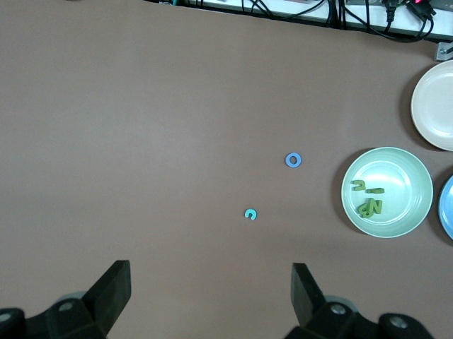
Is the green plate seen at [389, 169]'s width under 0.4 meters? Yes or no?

Yes

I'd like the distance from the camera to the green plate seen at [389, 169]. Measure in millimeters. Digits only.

607

